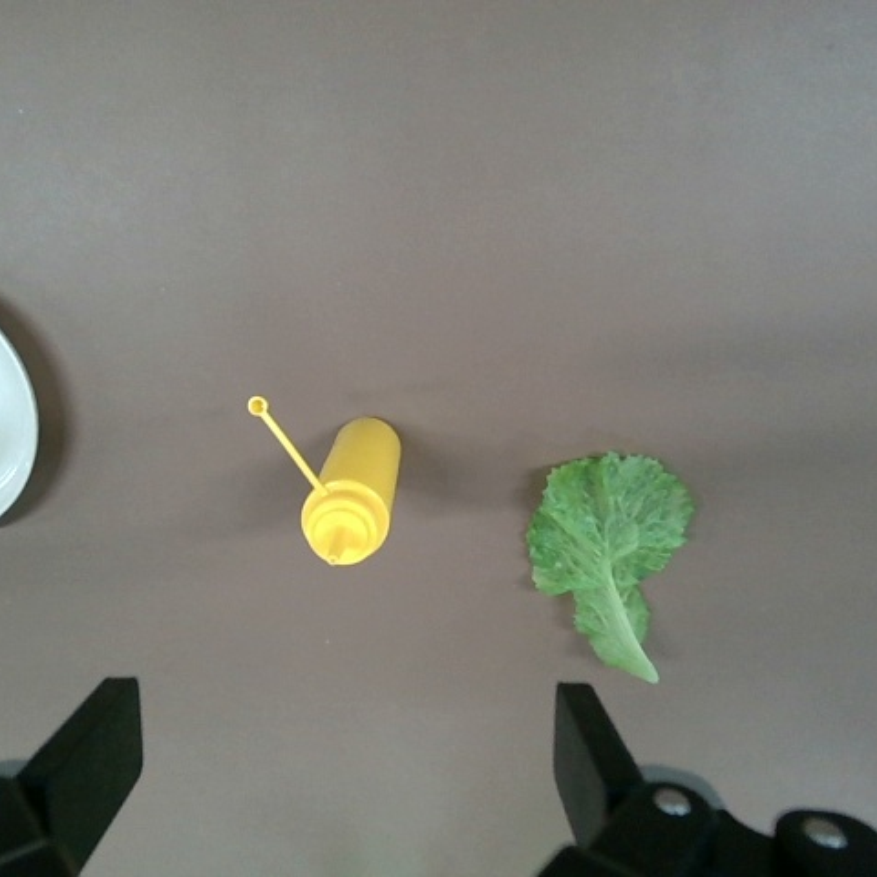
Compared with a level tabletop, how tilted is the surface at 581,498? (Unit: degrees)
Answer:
26
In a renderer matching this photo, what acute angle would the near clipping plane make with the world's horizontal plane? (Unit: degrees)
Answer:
16
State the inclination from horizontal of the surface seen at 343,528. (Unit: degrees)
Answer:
19
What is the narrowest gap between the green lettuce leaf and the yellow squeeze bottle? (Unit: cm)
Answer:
10.4
